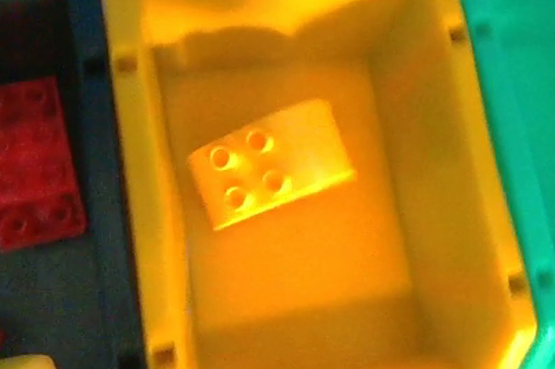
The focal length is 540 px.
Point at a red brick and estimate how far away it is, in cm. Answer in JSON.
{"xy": [28, 162], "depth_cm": 20.8}
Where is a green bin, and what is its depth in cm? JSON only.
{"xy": [498, 137], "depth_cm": 18.4}
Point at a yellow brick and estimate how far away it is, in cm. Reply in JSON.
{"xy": [267, 163], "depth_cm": 21.3}
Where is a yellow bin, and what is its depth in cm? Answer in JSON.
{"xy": [139, 206], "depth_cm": 15.9}
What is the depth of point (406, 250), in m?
0.250
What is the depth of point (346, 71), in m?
0.257
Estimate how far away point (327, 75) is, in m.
0.255
